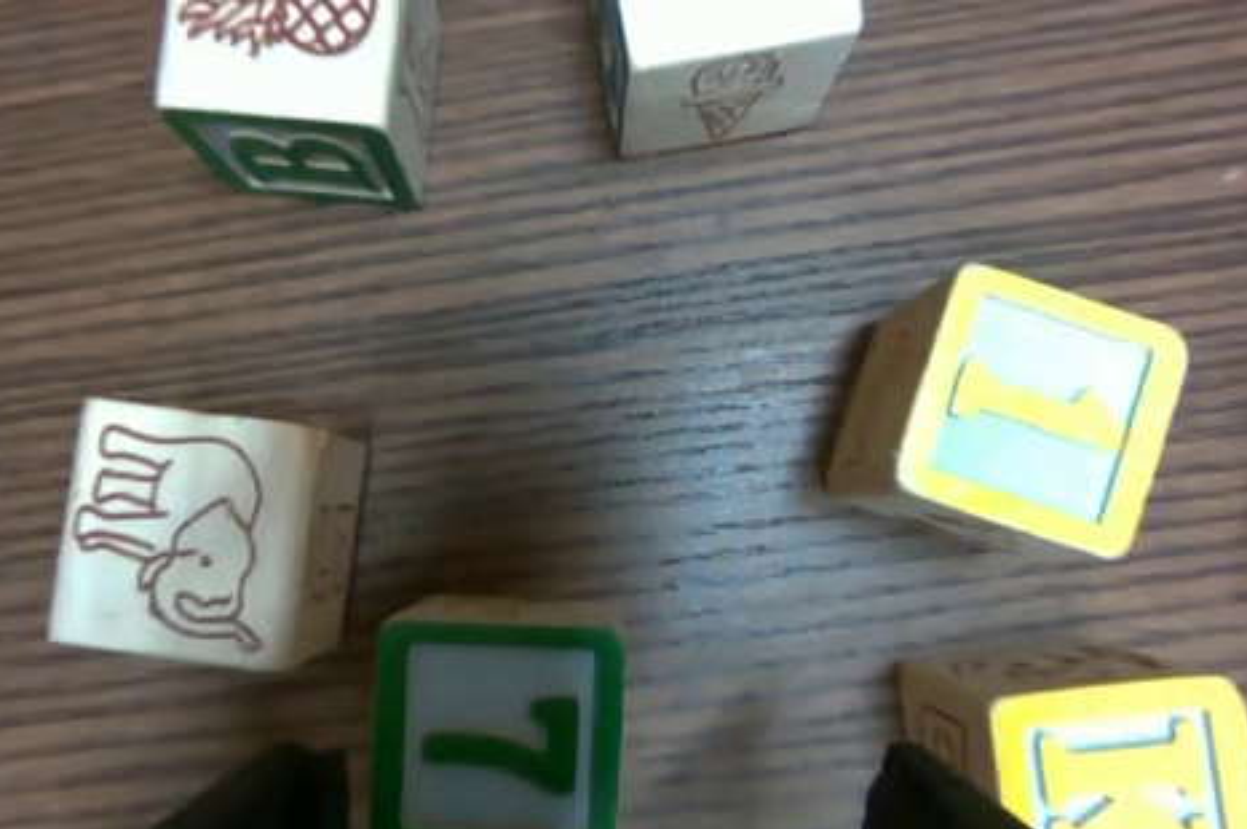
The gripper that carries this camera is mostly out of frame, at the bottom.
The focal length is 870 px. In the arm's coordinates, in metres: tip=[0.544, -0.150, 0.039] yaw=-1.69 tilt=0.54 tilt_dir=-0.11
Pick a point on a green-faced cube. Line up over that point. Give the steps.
Green-faced cube: at (496, 734)
Where the gripper would land: (568, 773)
Offset right in the picture ~ -0.009 m
Offset up in the picture ~ 0.005 m
Picture right, in the arm's axes = (cos(yaw), sin(yaw)) = (cos(-1.69), sin(-1.69)) = (-0.119, -0.993)
Picture up, in the arm's axes = (-sin(yaw), cos(yaw)) = (0.993, -0.119)
Move = offset right * picture right + offset up * picture up = -0.009 * (-0.119, -0.993) + 0.005 * (0.993, -0.119) = (0.006, 0.008) m
Goal = tip + move = (0.544, -0.150) + (0.006, 0.008) = (0.550, -0.142) m
Distance to move = sqrt(0.006**2 + 0.008**2) = 0.010 m
Already lined up (within 0.02 m)? 0.010 < 0.02, so yes
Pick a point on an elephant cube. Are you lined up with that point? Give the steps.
Elephant cube: at (199, 525)
Where the gripper would land: (568, 773)
Offset right in the picture ~ -0.045 m
Offset up in the picture ~ 0.029 m
Picture right, in the arm's axes = (cos(yaw), sin(yaw)) = (cos(-1.69), sin(-1.69)) = (-0.119, -0.993)
Picture up, in the arm's axes = (-sin(yaw), cos(yaw)) = (0.993, -0.119)
Move = offset right * picture right + offset up * picture up = -0.045 * (-0.119, -0.993) + 0.029 * (0.993, -0.119) = (0.034, 0.041) m
Goal = tip + move = (0.544, -0.150) + (0.034, 0.041) = (0.578, -0.109) m
Distance to move = sqrt(0.034**2 + 0.041**2) = 0.053 m
Lined up (within 0.02 m)? 0.053 >= 0.02, so no
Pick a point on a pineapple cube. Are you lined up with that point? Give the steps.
Pineapple cube: at (298, 97)
Where the gripper would land: (568, 773)
Offset right in the picture ~ -0.035 m
Offset up in the picture ~ 0.083 m
Picture right, in the arm's axes = (cos(yaw), sin(yaw)) = (cos(-1.69), sin(-1.69)) = (-0.119, -0.993)
Picture up, in the arm's axes = (-sin(yaw), cos(yaw)) = (0.993, -0.119)
Move = offset right * picture right + offset up * picture up = -0.035 * (-0.119, -0.993) + 0.083 * (0.993, -0.119) = (0.087, 0.025) m
Goal = tip + move = (0.544, -0.150) + (0.087, 0.025) = (0.631, -0.125) m
Distance to move = sqrt(0.087**2 + 0.025**2) = 0.091 m
Lined up (within 0.02 m)? 0.091 >= 0.02, so no
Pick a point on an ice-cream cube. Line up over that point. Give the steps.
Ice-cream cube: at (726, 65)
Where the gripper would land: (568, 773)
Offset right in the picture ~ 0.019 m
Offset up in the picture ~ 0.090 m
Picture right, in the arm's axes = (cos(yaw), sin(yaw)) = (cos(-1.69), sin(-1.69)) = (-0.119, -0.993)
Picture up, in the arm's axes = (-sin(yaw), cos(yaw)) = (0.993, -0.119)
Move = offset right * picture right + offset up * picture up = 0.019 * (-0.119, -0.993) + 0.090 * (0.993, -0.119) = (0.087, -0.030) m
Goal = tip + move = (0.544, -0.150) + (0.087, -0.030) = (0.631, -0.180) m
Distance to move = sqrt(0.087**2 + (-0.030)**2) = 0.092 m
Already lined up (within 0.02 m)? 0.092 >= 0.02, so no
